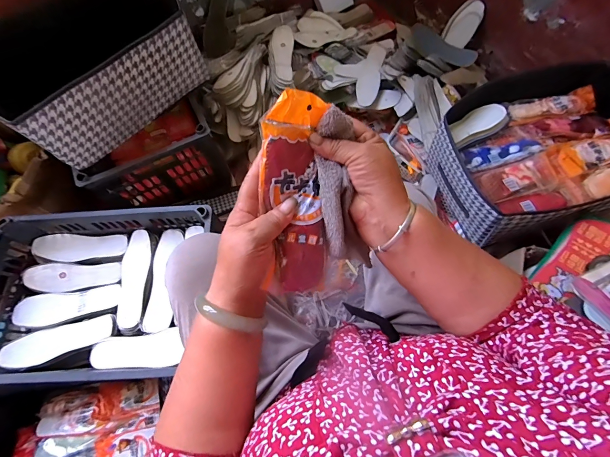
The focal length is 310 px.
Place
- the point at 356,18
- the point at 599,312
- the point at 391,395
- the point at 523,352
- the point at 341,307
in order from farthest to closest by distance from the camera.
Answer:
the point at 356,18
the point at 341,307
the point at 599,312
the point at 523,352
the point at 391,395

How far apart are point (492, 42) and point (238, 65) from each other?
2.867 feet

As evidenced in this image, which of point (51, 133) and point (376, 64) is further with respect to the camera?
point (376, 64)

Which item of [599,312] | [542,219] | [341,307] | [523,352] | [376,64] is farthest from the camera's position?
[376,64]

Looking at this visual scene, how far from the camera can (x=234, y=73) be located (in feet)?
3.05

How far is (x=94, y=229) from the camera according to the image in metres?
0.75

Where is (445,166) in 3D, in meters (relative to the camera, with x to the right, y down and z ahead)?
(0.335, -0.148, 0.736)

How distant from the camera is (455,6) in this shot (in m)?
1.12

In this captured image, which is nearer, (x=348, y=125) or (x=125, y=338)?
(x=348, y=125)

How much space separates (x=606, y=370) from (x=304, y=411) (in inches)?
8.37

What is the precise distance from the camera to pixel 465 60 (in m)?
1.04

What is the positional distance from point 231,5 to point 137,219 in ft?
2.86

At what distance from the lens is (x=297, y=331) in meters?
0.48

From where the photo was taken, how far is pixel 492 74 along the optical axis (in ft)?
3.73

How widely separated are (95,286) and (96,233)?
133 millimetres

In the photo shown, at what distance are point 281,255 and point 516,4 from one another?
46.83 inches

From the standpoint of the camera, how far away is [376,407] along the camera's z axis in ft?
0.74

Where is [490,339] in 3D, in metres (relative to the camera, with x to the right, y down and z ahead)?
(0.183, 0.109, 0.305)

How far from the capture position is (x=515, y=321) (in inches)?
11.63

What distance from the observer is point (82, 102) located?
0.64 m

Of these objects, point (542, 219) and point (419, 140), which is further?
point (419, 140)

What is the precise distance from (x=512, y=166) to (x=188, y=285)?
28.40 inches

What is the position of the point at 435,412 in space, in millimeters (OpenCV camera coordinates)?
(85, 121, 202)
